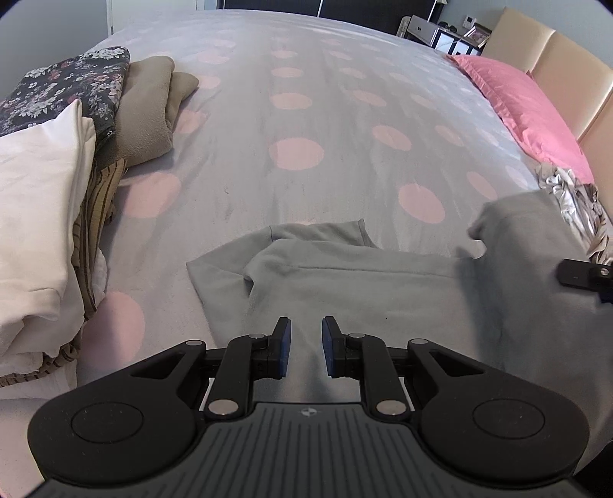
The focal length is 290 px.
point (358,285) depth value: 25.8 cm
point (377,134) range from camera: 42.9 cm
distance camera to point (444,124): 53.4 cm
